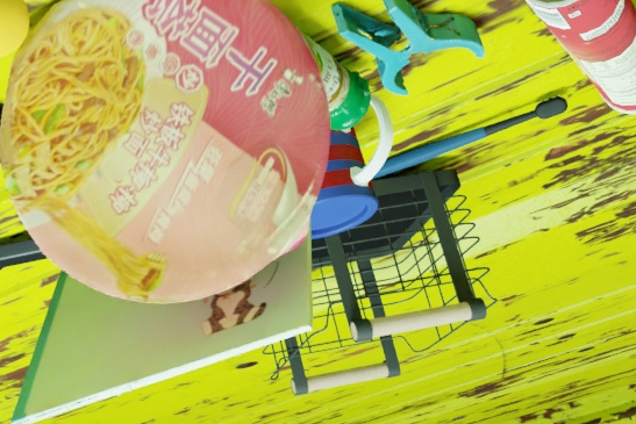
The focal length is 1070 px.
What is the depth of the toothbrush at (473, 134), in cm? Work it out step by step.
Opposite edges: (380, 170), (567, 101)
Real span across the view ~ 16.0 cm
Span in pixels = sqrt((567 - 380)**2 + (170 - 101)**2) = 199 px
Depth = focal length * real span / span in pixels = 1070 * 16.0 / 199 = 86.0 cm
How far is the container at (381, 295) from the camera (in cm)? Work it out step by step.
Opposite edges: (276, 356), (486, 308)
Real span across the view ~ 19.3 cm
Span in pixels = sqrt((486 - 276)**2 + (356 - 308)**2) = 215 px
Depth = focal length * real span / span in pixels = 1070 * 19.3 / 215 = 96.1 cm
